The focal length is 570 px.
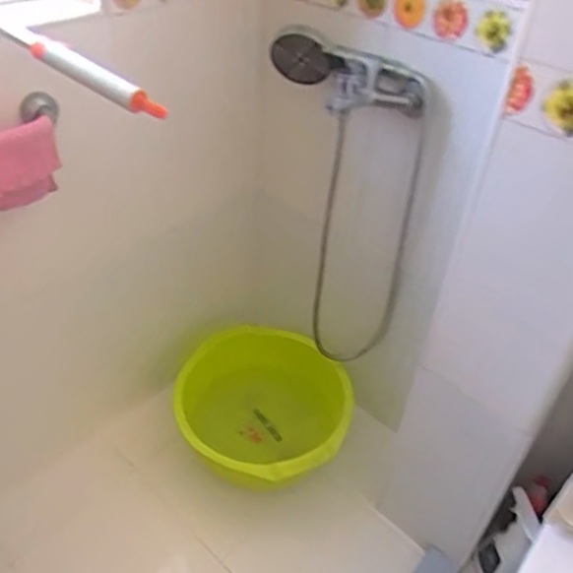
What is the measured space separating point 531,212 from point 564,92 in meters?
0.30

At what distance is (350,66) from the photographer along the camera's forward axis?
1.01 m

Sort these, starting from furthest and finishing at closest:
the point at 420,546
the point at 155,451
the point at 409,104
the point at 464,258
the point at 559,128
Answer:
the point at 155,451 → the point at 420,546 → the point at 464,258 → the point at 409,104 → the point at 559,128

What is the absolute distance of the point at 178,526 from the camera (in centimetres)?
127.5

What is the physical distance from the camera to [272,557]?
1228mm

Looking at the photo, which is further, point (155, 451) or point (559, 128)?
point (155, 451)

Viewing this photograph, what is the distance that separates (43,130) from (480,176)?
0.69 meters

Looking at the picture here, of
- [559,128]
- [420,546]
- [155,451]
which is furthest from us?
[155,451]

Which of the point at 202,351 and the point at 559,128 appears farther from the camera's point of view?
the point at 202,351

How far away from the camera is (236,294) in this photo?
1496 millimetres

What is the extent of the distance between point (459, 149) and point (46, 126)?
64.8 cm

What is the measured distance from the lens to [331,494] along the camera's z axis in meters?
1.35

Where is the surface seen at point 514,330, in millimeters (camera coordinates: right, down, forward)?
(455, 87, 1140)

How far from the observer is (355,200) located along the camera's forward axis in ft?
3.84

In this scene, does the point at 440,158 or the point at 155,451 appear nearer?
the point at 440,158

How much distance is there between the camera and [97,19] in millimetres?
957

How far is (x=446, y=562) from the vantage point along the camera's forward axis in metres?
1.19

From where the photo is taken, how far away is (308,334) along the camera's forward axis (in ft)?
4.69

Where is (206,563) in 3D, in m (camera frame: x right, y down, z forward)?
(-0.170, 0.588, 1.213)

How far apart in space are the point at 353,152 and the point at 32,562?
1059 mm

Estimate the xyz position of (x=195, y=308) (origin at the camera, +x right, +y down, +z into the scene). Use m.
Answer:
(-0.242, 0.059, 1.516)

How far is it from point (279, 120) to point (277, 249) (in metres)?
0.32

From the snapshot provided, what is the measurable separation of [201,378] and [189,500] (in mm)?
317
